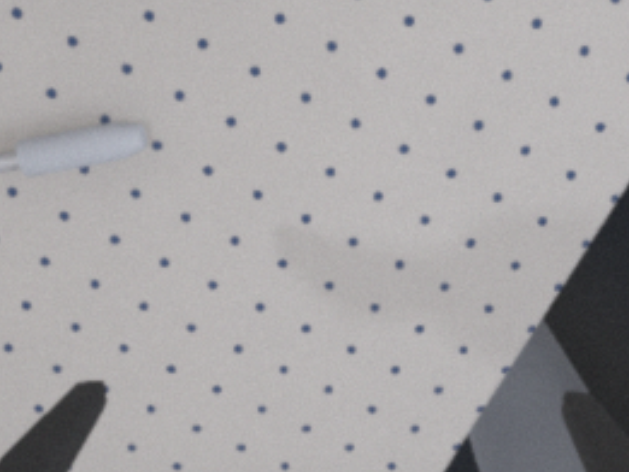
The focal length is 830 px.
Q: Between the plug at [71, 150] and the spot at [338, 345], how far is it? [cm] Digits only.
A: 10.0
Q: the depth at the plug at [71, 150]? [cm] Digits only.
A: 23.7
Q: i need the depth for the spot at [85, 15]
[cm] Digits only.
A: 23.7
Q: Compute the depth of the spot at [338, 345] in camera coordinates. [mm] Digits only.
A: 264
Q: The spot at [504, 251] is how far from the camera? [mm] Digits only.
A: 254
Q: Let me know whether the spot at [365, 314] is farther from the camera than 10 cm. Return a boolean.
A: True
